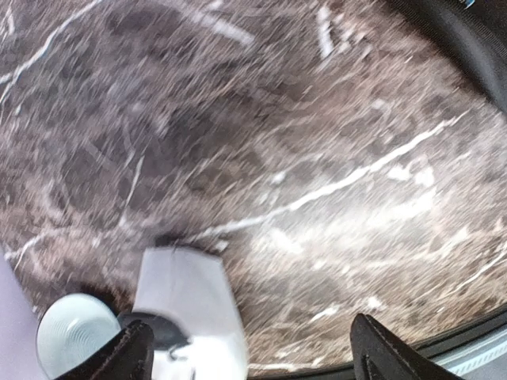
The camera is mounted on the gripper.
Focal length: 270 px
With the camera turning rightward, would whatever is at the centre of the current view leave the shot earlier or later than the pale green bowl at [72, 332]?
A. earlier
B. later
B. later
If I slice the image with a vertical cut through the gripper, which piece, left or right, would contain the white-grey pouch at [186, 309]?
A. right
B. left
B. left
